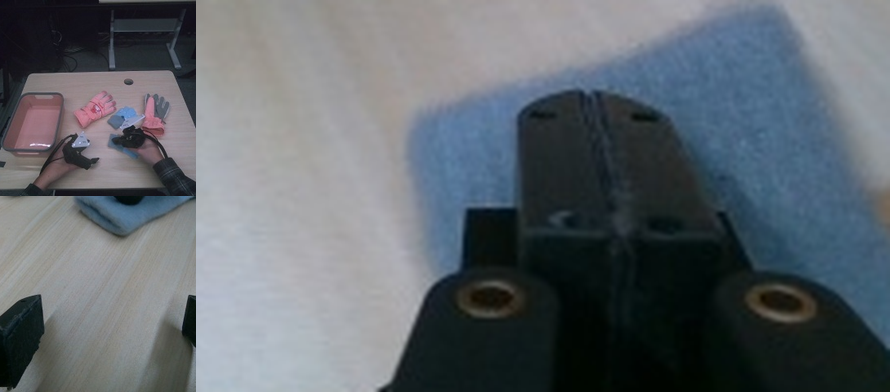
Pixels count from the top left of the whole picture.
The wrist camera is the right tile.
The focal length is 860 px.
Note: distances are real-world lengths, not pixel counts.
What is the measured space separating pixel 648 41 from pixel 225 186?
0.071 m

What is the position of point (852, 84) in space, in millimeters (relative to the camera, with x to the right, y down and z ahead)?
(46, -17, 128)

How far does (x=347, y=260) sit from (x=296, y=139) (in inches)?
0.91

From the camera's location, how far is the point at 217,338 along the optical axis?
4.94 inches

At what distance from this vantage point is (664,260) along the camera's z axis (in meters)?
0.076

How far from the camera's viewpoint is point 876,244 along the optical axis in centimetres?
10.3

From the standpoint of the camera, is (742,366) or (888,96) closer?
(742,366)

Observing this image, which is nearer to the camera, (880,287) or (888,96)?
(880,287)

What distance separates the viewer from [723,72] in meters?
0.111

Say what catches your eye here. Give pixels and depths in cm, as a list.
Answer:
- blue glove (738, 115): 10.7 cm

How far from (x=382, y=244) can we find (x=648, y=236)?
62 millimetres

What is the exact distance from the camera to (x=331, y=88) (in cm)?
13.9

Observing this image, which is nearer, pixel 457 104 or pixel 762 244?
pixel 762 244

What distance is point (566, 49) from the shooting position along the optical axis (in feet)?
0.446

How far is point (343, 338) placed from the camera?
123 mm

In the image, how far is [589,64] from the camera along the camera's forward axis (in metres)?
0.131

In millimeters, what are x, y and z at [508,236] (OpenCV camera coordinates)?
(-4, 4, 86)
